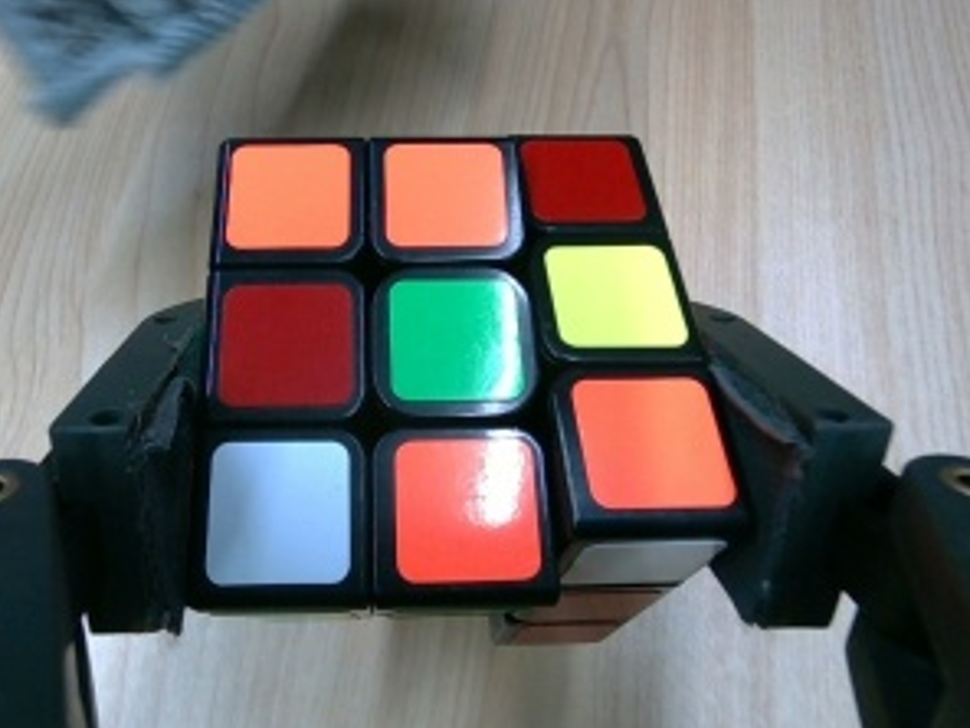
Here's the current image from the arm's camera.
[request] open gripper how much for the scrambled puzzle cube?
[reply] ~6 centimetres
